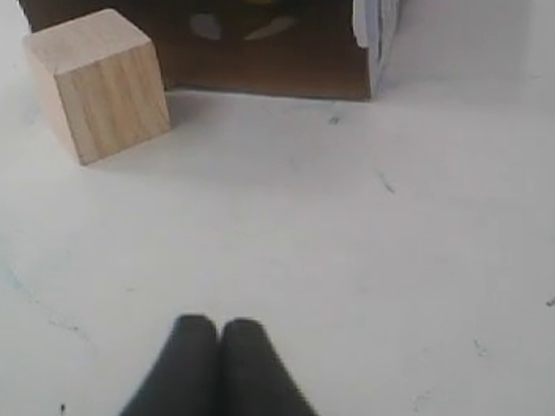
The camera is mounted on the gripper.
- how wide would u say the pale wooden cube is
- About 2.8 inches
- The pale wooden cube is how far from the camera?
- About 16.8 inches
